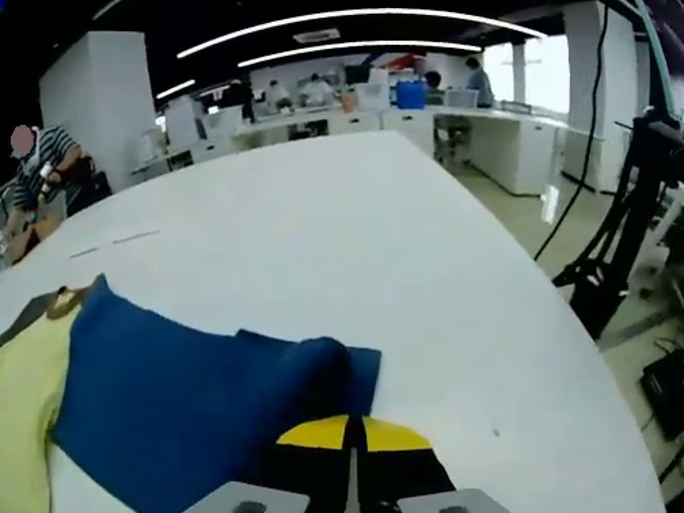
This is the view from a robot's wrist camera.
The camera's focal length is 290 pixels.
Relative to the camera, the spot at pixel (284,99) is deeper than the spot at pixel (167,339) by 187 inches.
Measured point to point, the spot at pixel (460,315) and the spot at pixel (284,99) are 228 inches apart.
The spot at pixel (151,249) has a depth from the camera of 13 inches.
